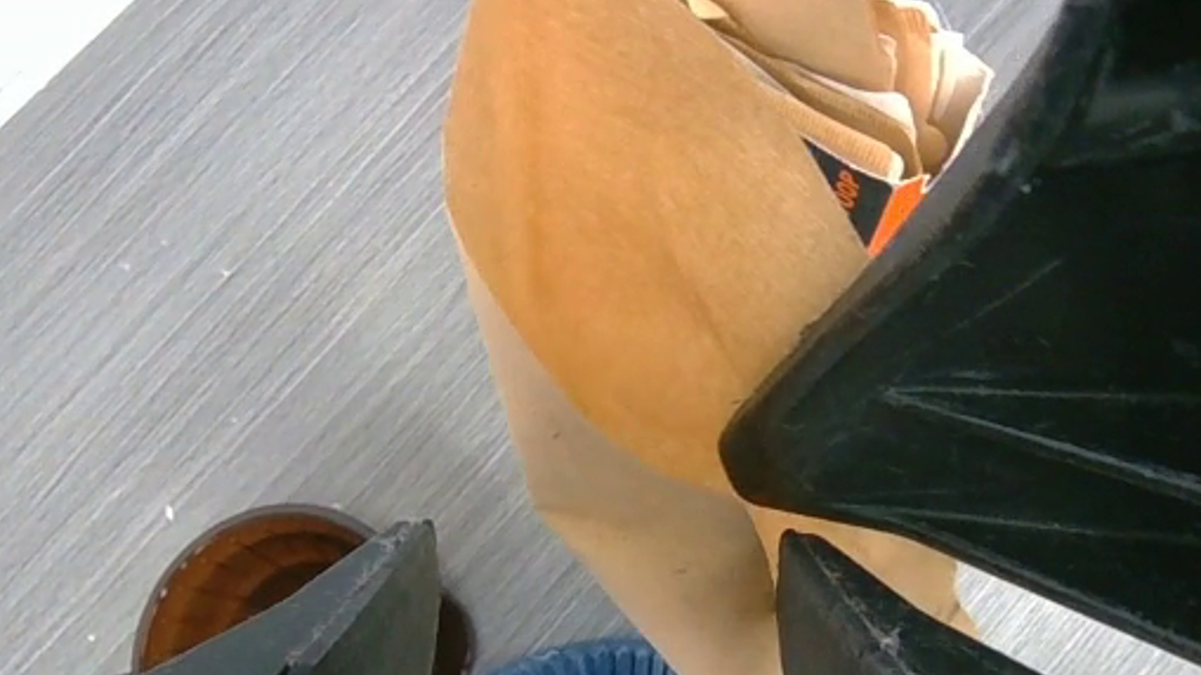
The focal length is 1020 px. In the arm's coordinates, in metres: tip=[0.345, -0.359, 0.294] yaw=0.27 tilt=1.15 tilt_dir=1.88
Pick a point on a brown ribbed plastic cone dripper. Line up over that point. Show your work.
Brown ribbed plastic cone dripper: at (270, 548)
Spot straight below the gripper: (608, 555)
Error right in the image ≈ -0.146 m
Error up in the image ≈ 0.035 m
Image right, in the arm's axes = (cos(yaw), sin(yaw)) = (cos(0.27), sin(0.27)) = (0.964, 0.267)
Image up, in the arm's axes = (-sin(yaw), cos(yaw)) = (-0.267, 0.964)
Move = error right * image right + error up * image up = -0.146 * (0.964, 0.267) + 0.035 * (-0.267, 0.964) = (-0.150, -0.005) m
Goal = tip + move = (0.345, -0.359) + (-0.150, -0.005) = (0.195, -0.364) m
Distance to move = sqrt((-0.150)^2 + (-0.005)^2) = 0.150 m
Lined up to begin with (within 0.02 m)? 0.150 >= 0.02, so no
